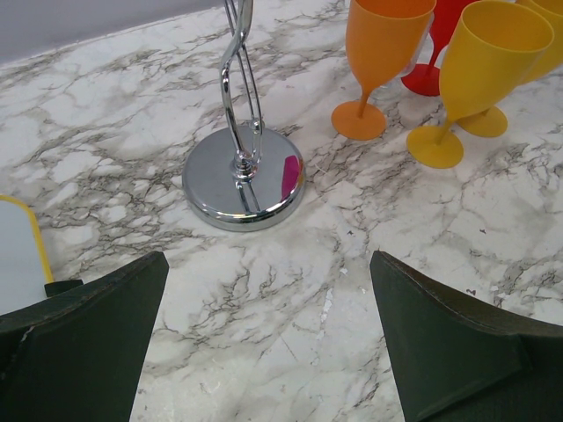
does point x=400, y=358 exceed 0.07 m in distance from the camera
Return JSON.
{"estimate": true}

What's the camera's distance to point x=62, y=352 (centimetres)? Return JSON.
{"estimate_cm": 7.9}

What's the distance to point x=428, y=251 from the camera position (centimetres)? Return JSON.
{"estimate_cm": 37.7}

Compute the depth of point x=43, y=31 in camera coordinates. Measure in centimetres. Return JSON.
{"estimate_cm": 53.4}

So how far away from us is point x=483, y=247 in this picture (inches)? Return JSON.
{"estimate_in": 15.0}

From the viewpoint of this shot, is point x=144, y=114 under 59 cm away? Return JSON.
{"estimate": true}

